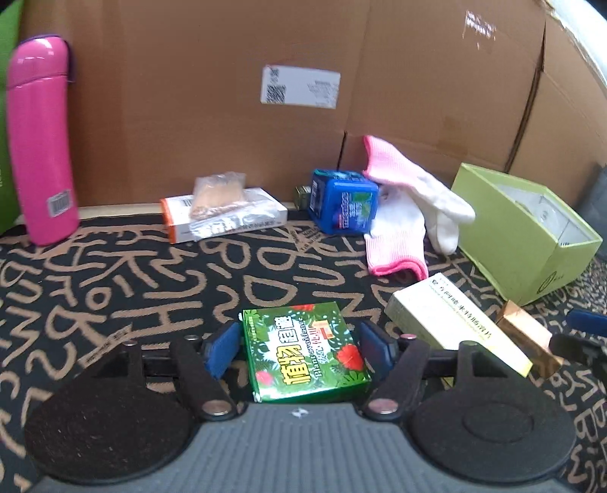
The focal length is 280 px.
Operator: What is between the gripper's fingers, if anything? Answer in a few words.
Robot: A green box with red decorations
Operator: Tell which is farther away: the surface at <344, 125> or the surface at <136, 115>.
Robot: The surface at <344, 125> is more distant.
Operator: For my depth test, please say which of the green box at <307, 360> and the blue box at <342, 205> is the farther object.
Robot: Probably the blue box.
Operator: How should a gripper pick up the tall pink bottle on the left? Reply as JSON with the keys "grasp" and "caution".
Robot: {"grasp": "close around the middle of the body from the side", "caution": "keep it upright and avoid pulling on the lid"}
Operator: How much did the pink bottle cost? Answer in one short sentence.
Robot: The photo doesn't show what the bottle cost, so I can't tell.
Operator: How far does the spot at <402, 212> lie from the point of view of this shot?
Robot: 280 millimetres.
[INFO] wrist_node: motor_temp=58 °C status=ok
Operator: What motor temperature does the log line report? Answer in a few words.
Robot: 58 °C
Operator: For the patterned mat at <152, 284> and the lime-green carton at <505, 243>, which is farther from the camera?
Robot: The more distant is the lime-green carton.
